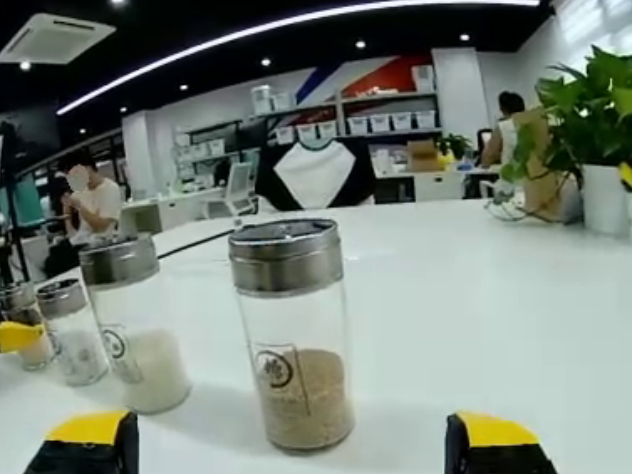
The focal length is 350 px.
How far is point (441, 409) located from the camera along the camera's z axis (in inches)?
7.52

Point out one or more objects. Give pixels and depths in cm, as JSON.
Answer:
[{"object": "seasoning bottle", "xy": [295, 335], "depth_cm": 15.6}]

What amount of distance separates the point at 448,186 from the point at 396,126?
226.1cm

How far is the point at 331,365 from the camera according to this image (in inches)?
6.49

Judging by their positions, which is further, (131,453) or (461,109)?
(461,109)

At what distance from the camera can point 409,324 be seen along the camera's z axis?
31.2 cm

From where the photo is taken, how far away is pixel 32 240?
1.775 metres

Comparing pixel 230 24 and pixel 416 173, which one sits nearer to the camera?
pixel 416 173

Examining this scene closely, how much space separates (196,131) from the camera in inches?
214.90

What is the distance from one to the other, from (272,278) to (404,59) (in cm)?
538.3

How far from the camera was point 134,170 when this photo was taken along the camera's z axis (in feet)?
18.019

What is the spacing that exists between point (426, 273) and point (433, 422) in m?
0.277

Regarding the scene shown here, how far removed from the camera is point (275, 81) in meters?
5.160

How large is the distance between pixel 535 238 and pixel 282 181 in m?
1.010

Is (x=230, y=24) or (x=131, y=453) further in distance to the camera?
(x=230, y=24)

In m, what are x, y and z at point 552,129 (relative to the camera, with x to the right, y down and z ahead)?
(0.457, -0.213, 0.551)

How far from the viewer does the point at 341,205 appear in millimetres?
1327

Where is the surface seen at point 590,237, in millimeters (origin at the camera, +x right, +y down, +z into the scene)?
(499, -10, 500)
